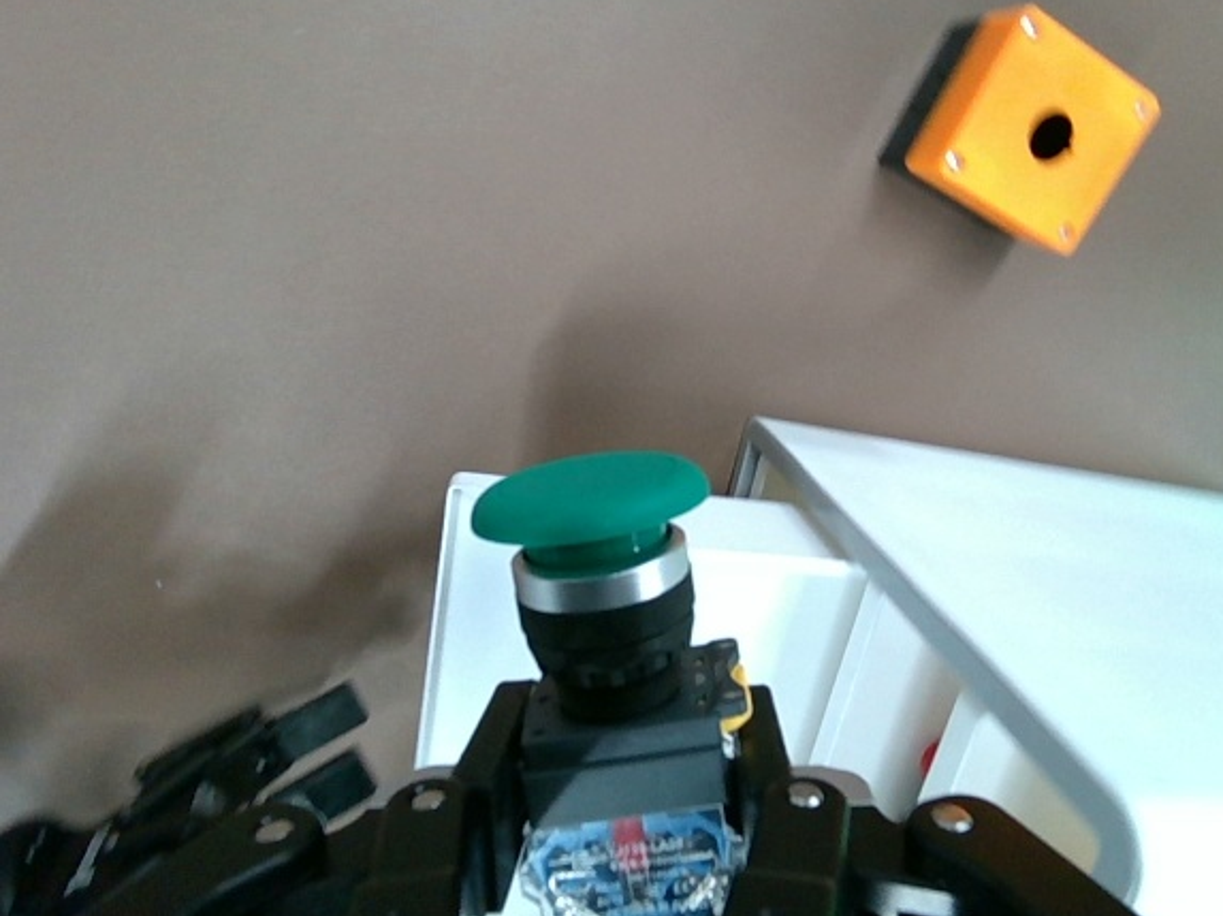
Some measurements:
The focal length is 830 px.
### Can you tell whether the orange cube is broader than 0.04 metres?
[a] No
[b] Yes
b

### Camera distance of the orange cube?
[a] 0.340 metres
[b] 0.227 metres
a

